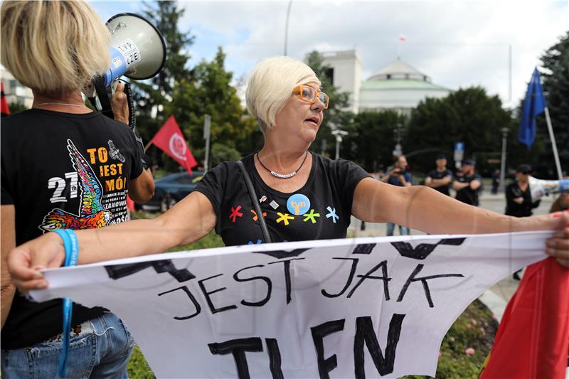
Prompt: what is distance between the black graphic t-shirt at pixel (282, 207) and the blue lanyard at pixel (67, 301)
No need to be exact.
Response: 0.6 m

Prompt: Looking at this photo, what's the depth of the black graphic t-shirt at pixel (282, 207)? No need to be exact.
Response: 1.4 m

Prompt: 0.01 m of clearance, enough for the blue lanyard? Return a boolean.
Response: false

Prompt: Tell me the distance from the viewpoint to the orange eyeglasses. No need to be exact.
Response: 1.5 m

